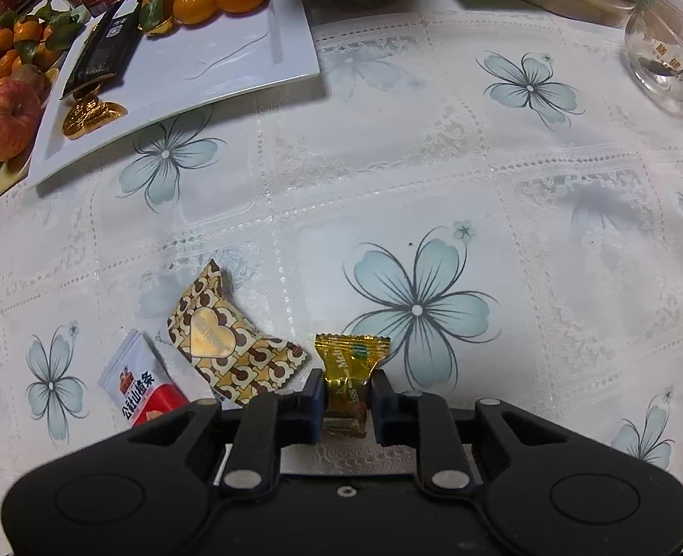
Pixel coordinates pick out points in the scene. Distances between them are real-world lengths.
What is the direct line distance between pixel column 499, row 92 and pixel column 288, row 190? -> roughly 0.154 meters
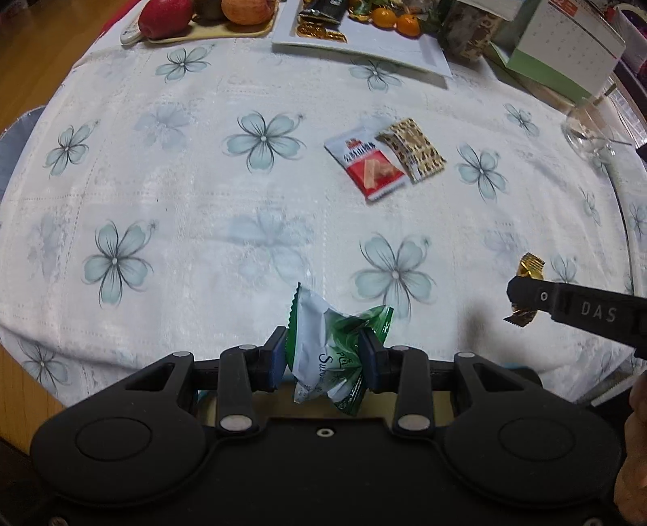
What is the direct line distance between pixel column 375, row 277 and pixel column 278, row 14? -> roughly 0.421 meters
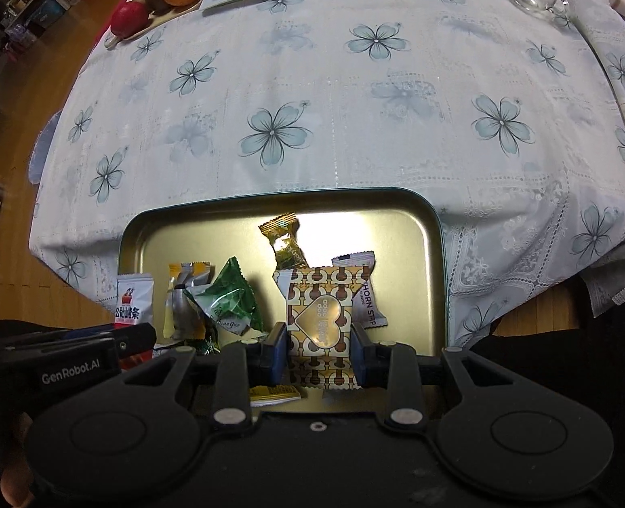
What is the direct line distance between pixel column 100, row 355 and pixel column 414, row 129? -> roughly 0.312 meters
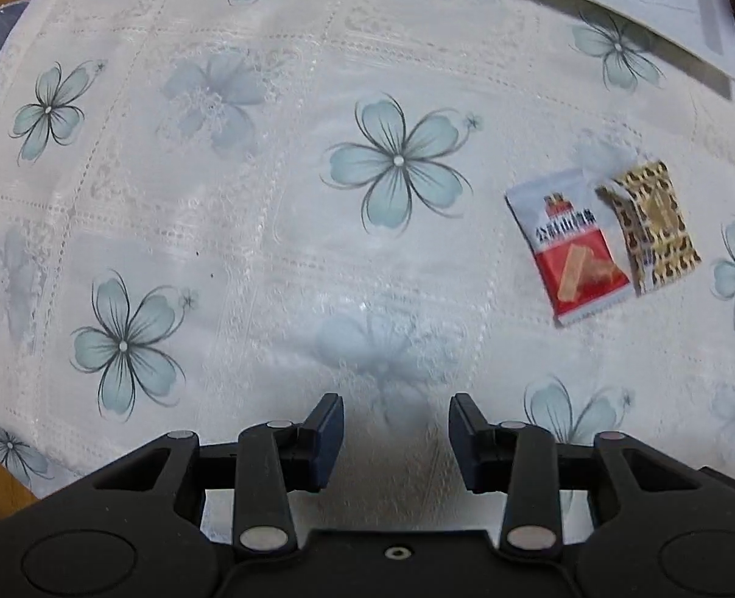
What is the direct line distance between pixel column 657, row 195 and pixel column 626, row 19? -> roughly 0.150 meters
